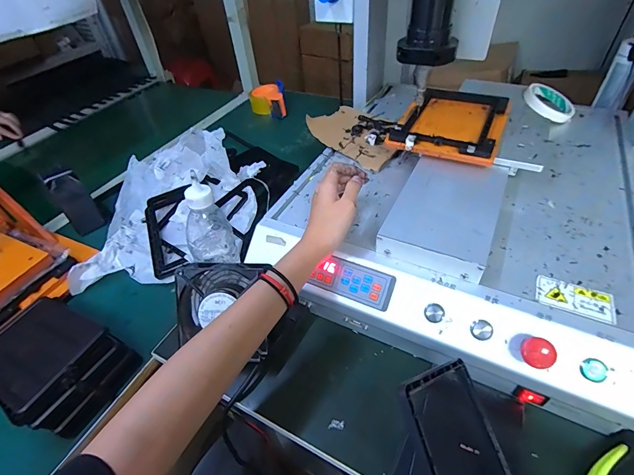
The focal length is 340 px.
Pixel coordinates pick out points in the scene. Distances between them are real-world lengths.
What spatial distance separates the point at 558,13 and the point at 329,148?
5.884 feet

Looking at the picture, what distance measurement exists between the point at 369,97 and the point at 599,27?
1.632 meters

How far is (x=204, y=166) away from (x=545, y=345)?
595 millimetres

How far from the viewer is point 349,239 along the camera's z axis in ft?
1.447

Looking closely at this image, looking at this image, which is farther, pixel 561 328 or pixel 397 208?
pixel 397 208

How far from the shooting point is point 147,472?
0.259 m

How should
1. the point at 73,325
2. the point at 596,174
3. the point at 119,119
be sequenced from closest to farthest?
the point at 73,325 < the point at 596,174 < the point at 119,119

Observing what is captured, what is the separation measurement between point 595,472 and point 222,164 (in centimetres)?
65.4

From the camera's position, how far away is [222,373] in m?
0.313

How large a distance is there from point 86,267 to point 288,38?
2.036 meters

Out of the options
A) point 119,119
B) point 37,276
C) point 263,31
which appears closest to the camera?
point 37,276

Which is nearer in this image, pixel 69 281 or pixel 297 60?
pixel 69 281

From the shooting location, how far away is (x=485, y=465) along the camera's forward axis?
0.348m

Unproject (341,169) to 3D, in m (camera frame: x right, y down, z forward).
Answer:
(0.032, -0.088, 0.442)

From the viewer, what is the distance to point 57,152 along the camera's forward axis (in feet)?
3.695

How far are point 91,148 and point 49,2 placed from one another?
0.694 m

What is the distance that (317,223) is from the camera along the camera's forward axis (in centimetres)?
39.7

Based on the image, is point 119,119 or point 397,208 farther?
point 119,119

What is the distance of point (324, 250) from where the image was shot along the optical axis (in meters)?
0.386

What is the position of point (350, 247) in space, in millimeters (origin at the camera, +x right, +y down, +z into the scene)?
(42, 13, 431)

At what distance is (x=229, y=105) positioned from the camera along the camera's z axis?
1.103m

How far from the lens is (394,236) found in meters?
0.402

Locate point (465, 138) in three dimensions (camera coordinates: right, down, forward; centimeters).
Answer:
(21.9, -14.6, 50.2)
